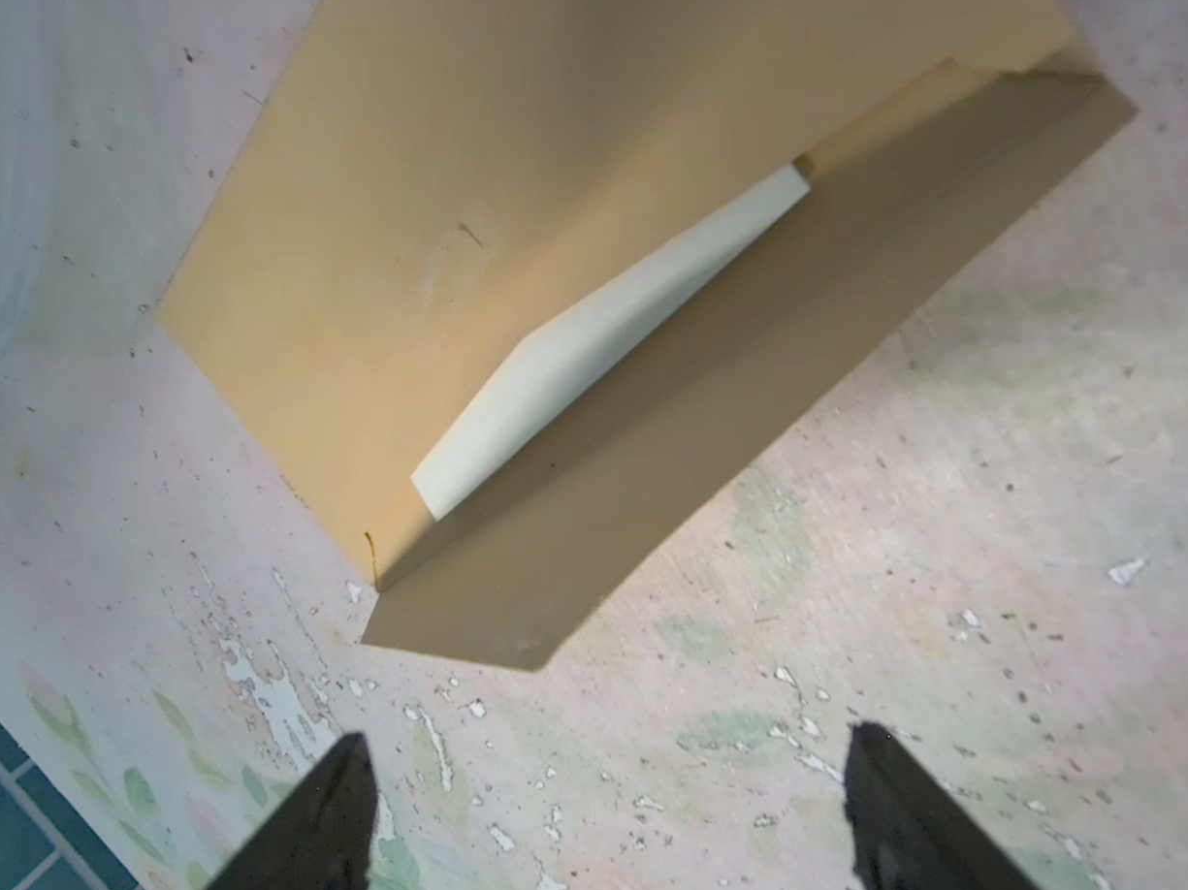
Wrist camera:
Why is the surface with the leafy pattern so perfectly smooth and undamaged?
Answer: It isn't undamaged; it has many chips and scuffs where the finish has worn away.
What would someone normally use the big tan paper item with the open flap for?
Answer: holding or mailing papers
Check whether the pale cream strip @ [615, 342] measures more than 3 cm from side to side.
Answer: No.
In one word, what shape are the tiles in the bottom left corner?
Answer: rectangular
